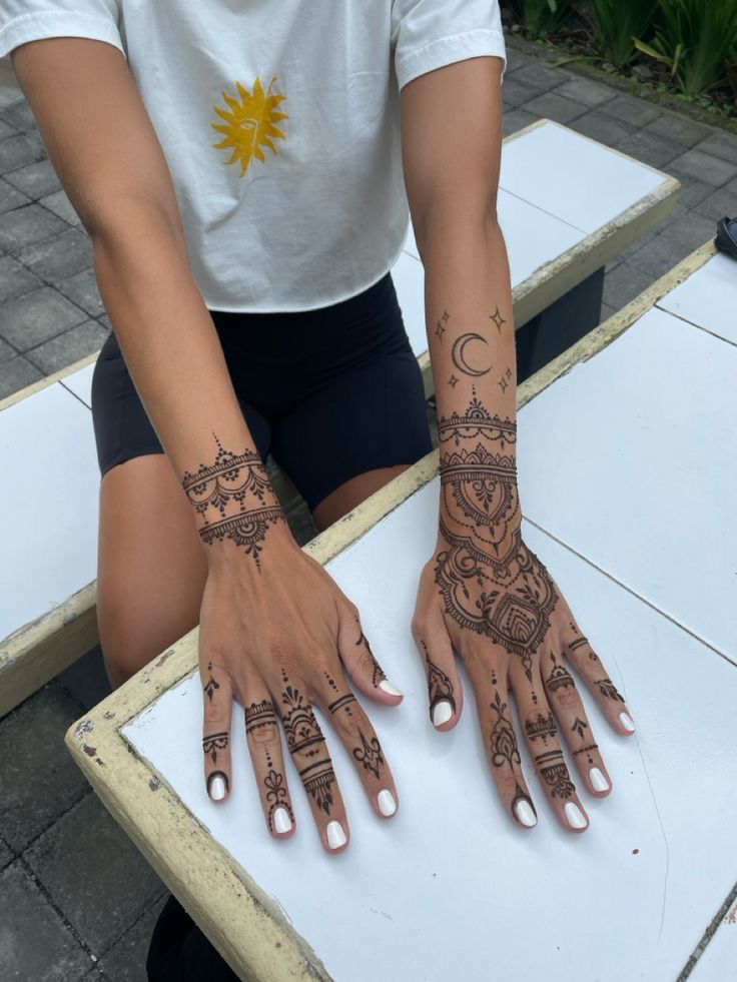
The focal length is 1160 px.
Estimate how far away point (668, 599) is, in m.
1.015
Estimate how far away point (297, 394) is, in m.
1.252
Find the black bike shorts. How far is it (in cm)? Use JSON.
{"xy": [296, 392], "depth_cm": 124.9}
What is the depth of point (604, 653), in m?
0.974
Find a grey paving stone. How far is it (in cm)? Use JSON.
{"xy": [93, 874], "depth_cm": 134.3}
